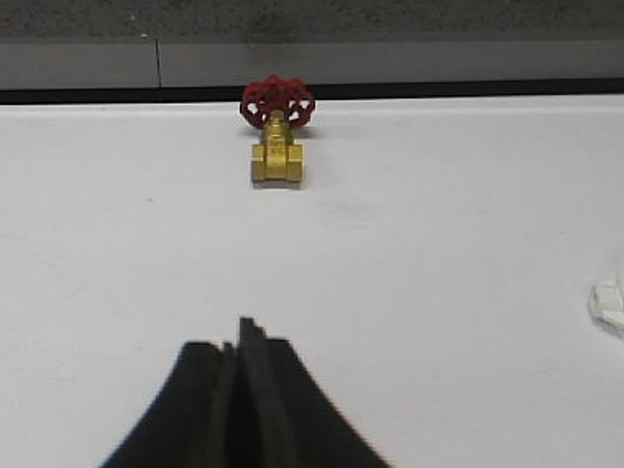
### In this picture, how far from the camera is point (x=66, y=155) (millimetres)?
It's roughly 558 mm from the lens.

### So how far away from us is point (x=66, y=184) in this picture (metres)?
That's 0.533 m.

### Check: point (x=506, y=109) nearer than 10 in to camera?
Nope

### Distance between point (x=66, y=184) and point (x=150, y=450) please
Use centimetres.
The distance is about 47.3 cm.

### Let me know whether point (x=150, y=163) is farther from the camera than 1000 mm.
Nope

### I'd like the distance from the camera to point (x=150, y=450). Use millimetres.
About 88 mm from the camera.

